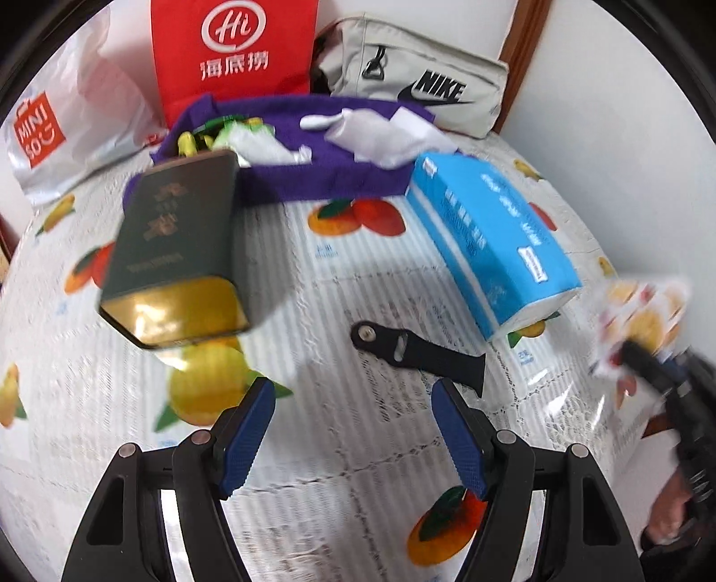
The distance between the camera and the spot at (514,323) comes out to 16.3cm.
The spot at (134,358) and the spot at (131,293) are 7.1cm apart.
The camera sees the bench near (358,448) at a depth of 13.6cm.
